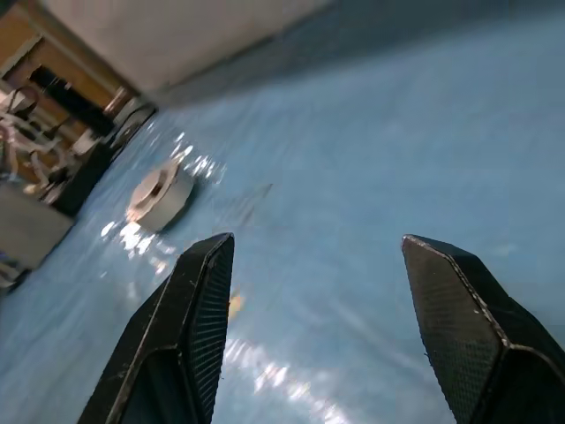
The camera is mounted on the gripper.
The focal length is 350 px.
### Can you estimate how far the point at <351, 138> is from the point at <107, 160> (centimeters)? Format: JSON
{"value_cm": 82.5}

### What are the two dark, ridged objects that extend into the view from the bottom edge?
Gripper fingers

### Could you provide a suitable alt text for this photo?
Two black gripper fingers reach over a glossy blue surface on which a pale round object rests.

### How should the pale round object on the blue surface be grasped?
Centre the open jaws around its outer rim and close them gently.

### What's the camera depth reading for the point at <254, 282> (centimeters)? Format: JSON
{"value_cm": 25.3}

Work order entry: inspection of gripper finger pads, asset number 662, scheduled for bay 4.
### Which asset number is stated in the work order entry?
662

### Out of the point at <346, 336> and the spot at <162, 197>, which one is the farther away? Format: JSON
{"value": "spot at <162, 197>"}

